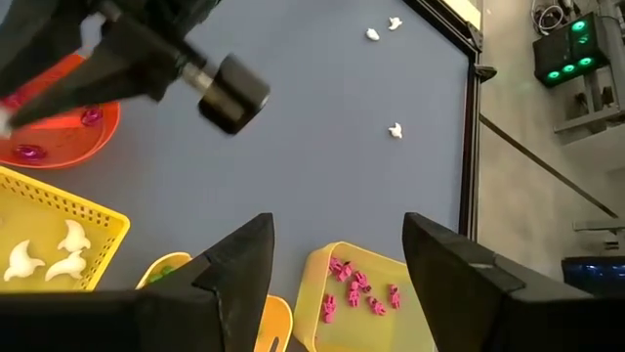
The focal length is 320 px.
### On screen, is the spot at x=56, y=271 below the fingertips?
Yes.

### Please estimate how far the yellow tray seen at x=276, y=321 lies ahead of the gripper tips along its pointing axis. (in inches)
Approx. 6.6 in.

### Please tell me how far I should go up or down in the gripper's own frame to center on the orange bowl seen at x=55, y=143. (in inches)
In the gripper's own frame, the vertical correction needed to align with the orange bowl seen at x=55, y=143 is 0.9 in down.

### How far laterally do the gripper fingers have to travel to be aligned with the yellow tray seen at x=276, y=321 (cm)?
4.8 cm to the left to line up with the yellow tray seen at x=276, y=321.

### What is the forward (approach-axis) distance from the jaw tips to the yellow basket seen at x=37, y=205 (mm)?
Roughly 165 mm ahead of the tips.

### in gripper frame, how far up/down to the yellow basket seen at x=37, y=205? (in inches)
For the arm to point straight at the yellow basket seen at x=37, y=205, its up/down shift in the end effector's frame is 2.9 in down.

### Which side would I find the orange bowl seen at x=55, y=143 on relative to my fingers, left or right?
Left!

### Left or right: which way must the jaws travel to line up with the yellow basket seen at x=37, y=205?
The answer is left.

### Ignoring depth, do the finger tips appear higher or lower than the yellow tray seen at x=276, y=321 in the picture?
In the picture, the finger tips appear higher than the yellow tray seen at x=276, y=321.

